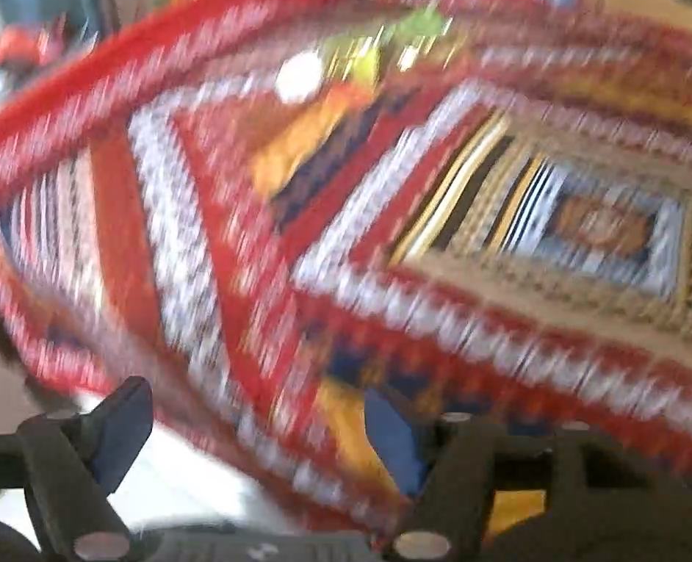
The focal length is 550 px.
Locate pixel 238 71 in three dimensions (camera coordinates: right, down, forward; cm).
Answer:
(-10.7, -21.7, 53.0)

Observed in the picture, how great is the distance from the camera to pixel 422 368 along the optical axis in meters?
0.267

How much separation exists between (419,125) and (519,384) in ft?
0.789

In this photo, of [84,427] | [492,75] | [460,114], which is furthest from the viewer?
[492,75]

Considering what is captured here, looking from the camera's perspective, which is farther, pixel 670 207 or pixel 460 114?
pixel 460 114

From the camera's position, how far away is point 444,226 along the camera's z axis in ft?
1.114

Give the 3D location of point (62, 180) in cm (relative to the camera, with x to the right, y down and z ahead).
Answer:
(-24.4, -8.7, 42.3)

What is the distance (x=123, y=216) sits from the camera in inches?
14.96

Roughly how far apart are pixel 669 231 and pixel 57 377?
56.1cm

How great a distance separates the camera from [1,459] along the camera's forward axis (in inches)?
2.91

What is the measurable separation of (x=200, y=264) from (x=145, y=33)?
39.1 centimetres

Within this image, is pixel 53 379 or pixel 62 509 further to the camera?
pixel 53 379

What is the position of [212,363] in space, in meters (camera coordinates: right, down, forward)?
(-0.072, 0.046, 0.292)

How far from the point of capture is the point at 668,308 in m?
0.276

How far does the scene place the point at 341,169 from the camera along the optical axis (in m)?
0.389

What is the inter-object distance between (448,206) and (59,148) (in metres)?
0.354

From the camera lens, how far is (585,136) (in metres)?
0.399

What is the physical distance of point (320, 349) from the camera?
28.5cm

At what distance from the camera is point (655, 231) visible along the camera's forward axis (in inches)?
12.62

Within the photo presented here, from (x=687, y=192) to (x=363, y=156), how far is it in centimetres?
24.9

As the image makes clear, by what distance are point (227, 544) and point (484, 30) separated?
2.027 feet

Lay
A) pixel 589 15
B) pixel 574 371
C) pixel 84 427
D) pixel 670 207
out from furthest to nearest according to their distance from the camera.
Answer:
1. pixel 589 15
2. pixel 670 207
3. pixel 574 371
4. pixel 84 427

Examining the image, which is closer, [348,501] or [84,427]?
[84,427]
